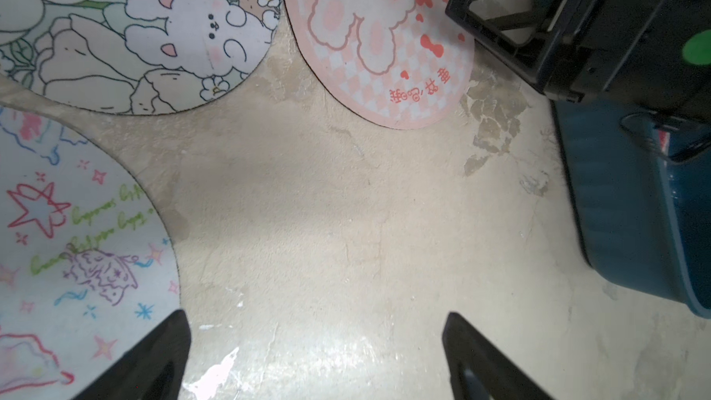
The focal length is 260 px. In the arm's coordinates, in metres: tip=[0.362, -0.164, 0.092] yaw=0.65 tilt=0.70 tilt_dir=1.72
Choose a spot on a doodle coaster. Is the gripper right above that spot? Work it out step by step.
Doodle coaster: at (70, 277)
Going straight down, the gripper lands at: (280, 281)
Offset right in the image ≈ -0.102 m
Offset up in the image ≈ 0.010 m
Image right, in the arm's axes = (cos(yaw), sin(yaw)) = (cos(0.65), sin(0.65)) = (0.796, 0.605)
Image up, in the arm's axes = (-sin(yaw), cos(yaw)) = (-0.605, 0.796)
Move = offset right × image right + offset up × image up = -0.102 × (0.796, 0.605) + 0.010 × (-0.605, 0.796) = (-0.087, -0.054) m
Target = tip + move = (0.362, -0.164) + (-0.087, -0.054) = (0.275, -0.218) m
Distance to move = √((-0.087)² + (-0.054)²) = 0.102 m
Lined up (within 0.02 m)? 0.102 ≥ 0.02, so no
